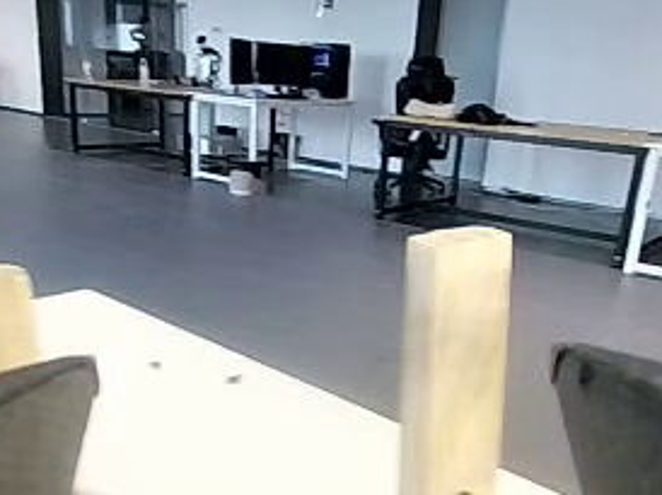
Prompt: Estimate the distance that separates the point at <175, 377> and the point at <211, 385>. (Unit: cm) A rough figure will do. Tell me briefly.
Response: 3 cm

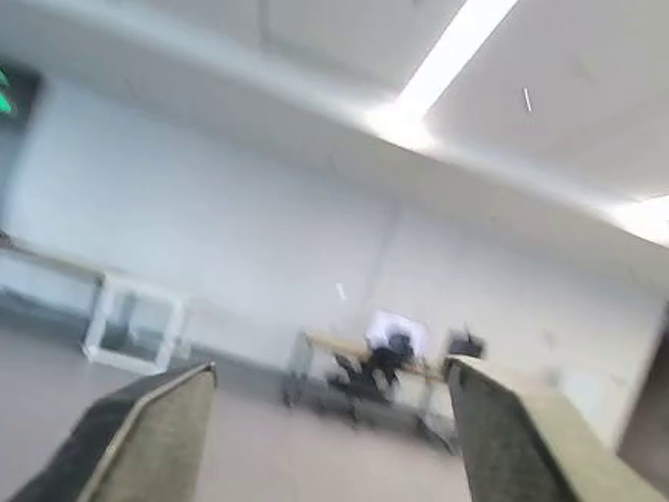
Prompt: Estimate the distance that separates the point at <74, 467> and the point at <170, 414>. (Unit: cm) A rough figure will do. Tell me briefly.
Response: 2 cm

